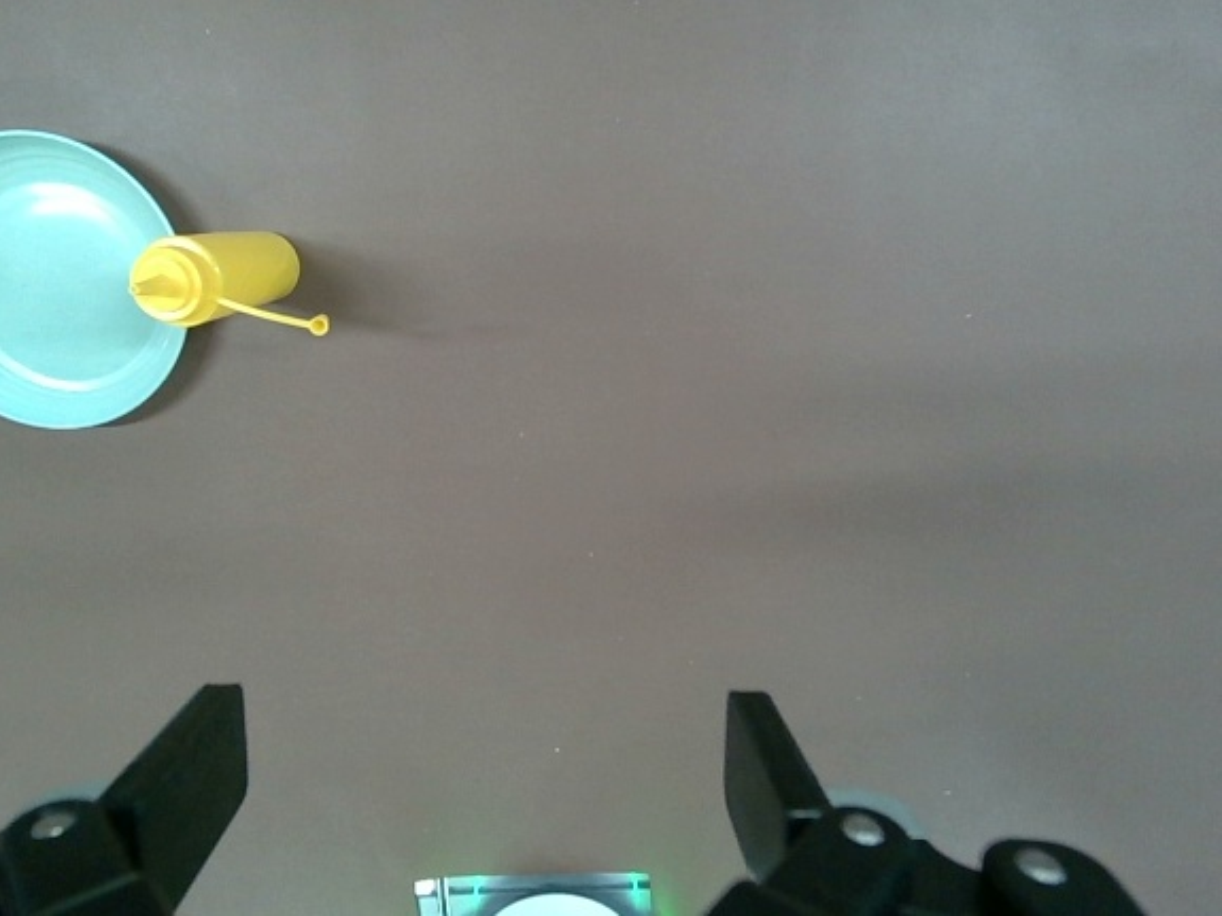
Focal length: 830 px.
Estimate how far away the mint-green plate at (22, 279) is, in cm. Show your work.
Real size ≈ 19.8 cm
Edge pixels: (14, 131), (56, 428)
Size in pixels = √((56 − 14)² + (428 − 131)²) = 300 px
Distance = focal length × real size ÷ size in pixels = 830 × 19.8 ÷ 300 = 54.8 cm
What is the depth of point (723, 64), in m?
0.532
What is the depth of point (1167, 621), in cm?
62.3
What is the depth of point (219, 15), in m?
0.529
